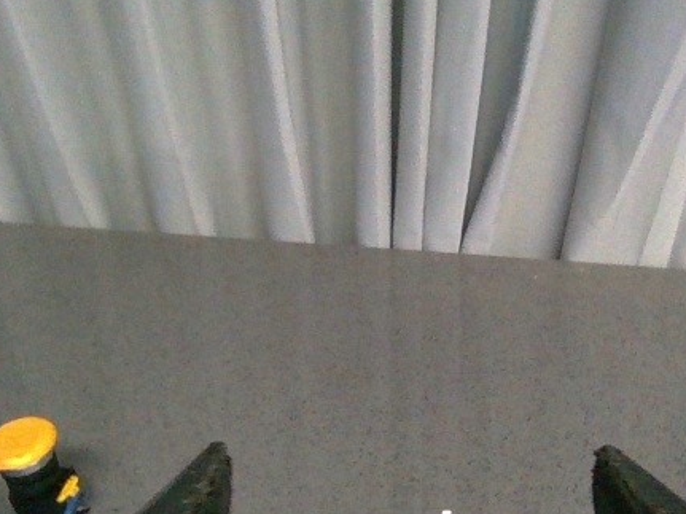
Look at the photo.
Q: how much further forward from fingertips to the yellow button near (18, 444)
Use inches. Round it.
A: ~7 in
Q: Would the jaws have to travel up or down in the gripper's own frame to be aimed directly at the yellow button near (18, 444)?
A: down
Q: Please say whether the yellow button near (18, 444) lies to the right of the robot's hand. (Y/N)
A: N
